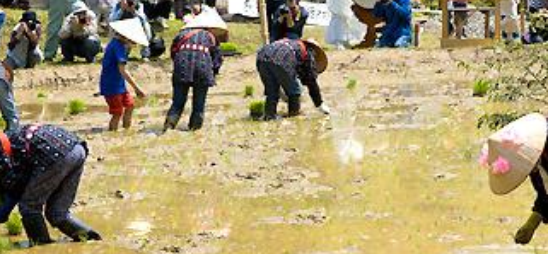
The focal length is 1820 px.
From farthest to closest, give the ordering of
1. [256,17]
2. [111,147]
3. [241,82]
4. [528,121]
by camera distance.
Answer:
[256,17]
[241,82]
[111,147]
[528,121]

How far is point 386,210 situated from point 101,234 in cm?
217

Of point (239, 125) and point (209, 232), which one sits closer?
point (209, 232)

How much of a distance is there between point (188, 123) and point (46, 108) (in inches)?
124

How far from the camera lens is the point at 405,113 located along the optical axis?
778 inches

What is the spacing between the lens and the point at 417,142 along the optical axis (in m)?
17.3

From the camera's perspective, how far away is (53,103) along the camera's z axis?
2178 centimetres

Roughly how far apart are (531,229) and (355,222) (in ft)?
6.20

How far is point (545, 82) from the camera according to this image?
50.4 ft

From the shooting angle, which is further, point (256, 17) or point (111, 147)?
point (256, 17)

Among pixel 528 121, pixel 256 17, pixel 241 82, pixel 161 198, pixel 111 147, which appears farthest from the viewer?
pixel 256 17

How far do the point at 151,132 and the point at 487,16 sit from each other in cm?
960

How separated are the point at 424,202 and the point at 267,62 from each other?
5.13m

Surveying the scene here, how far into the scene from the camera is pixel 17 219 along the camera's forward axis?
13096mm

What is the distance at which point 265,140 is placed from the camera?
17556 mm

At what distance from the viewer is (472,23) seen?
93.5 feet

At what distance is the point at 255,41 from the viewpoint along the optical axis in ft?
87.6

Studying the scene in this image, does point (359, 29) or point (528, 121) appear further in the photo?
point (359, 29)

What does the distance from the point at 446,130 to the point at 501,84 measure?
2.74m

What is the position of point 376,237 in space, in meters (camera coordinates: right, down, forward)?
(0.70, 0.76, 12.56)

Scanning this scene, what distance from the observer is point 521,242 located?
462 inches

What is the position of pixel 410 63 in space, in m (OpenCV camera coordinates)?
(1.85, -0.85, 24.71)

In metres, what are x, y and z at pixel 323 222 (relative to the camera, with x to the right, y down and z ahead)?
(0.36, 0.69, 13.18)
